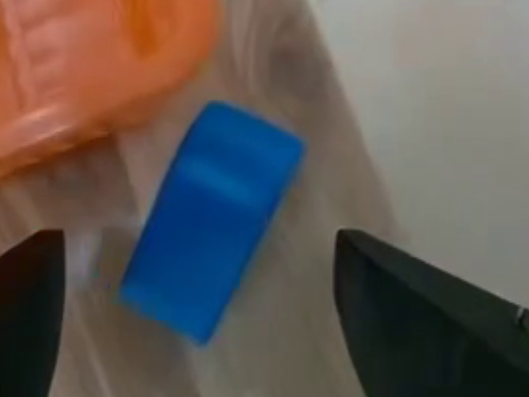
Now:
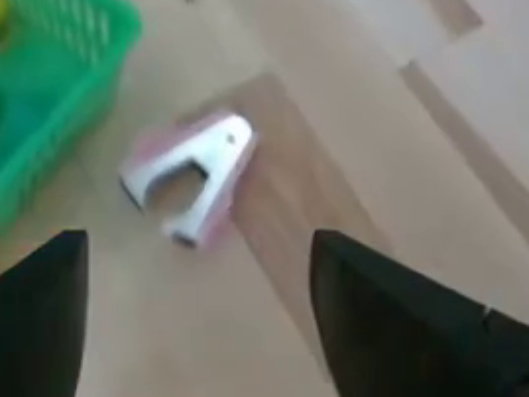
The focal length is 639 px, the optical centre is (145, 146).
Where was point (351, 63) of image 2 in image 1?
out of view
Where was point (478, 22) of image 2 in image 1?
out of view
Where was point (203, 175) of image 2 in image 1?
out of view
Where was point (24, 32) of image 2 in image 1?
out of view
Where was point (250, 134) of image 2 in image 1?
out of view
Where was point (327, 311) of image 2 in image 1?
on the gripper
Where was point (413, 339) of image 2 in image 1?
on the gripper
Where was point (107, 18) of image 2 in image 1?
out of view
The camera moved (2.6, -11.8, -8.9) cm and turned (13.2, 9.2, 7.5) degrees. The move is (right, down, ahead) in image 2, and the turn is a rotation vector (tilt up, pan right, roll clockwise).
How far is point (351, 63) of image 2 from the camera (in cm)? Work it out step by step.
Match in image 1: out of view, so can't triangulate
Estimated depth ≈ 26.4 cm
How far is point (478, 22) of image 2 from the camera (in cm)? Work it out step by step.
Match in image 1: out of view, so can't triangulate
Estimated depth ≈ 26.4 cm
